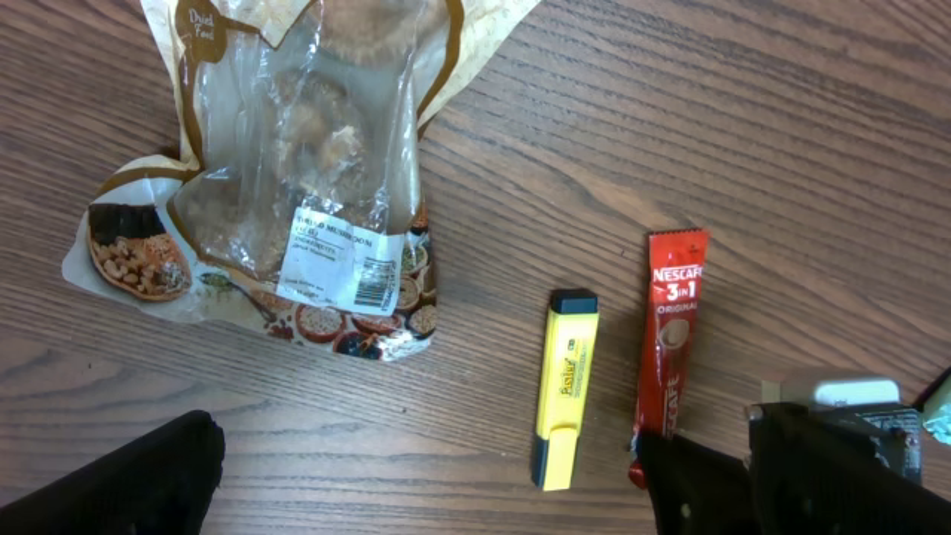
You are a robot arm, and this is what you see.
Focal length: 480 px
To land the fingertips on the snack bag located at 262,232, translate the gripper 82mm to the left, 3mm up and 102mm forward.
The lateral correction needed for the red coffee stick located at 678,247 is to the right.
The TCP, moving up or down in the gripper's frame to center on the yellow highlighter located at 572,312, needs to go 52mm down.
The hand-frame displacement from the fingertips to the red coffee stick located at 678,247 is 104mm to the right, 27mm down and 156mm forward.
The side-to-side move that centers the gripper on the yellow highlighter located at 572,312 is 48mm to the right.
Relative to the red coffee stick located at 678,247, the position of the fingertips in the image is lower.
